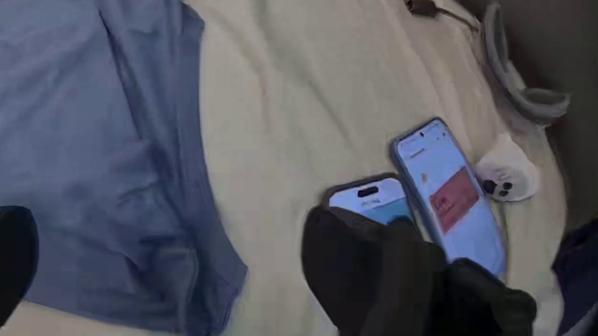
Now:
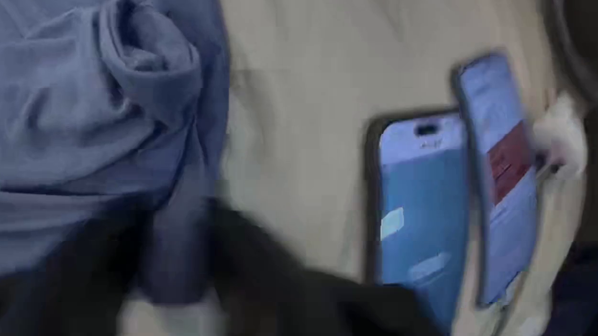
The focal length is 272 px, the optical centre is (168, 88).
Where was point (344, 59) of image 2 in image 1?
[287, 153]
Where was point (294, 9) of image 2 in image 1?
[250, 119]
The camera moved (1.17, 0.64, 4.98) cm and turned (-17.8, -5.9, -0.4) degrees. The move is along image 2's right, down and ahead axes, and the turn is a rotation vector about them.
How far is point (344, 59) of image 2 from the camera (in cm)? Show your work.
Match in image 1: (287, 153)
Lens distortion: too large to triangulate
Estimated depth ≈ 11.4 cm
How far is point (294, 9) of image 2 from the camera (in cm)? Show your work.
Match in image 1: (250, 119)
Lens distortion: too large to triangulate
Estimated depth ≈ 12.6 cm
